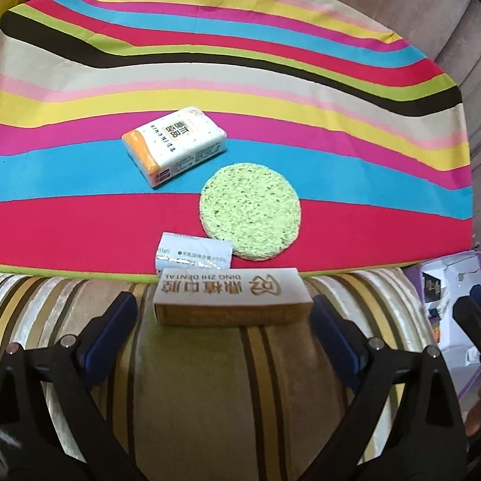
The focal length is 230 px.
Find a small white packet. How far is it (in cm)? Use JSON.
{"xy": [194, 254], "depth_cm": 13.2}
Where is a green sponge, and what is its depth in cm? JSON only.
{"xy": [250, 211], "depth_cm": 16.3}
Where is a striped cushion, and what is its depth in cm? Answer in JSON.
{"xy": [221, 111], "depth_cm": 22.2}
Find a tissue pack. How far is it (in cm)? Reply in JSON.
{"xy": [174, 144], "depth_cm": 16.1}
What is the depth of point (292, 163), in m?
0.207
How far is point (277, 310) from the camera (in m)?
0.105
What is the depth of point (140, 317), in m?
0.105
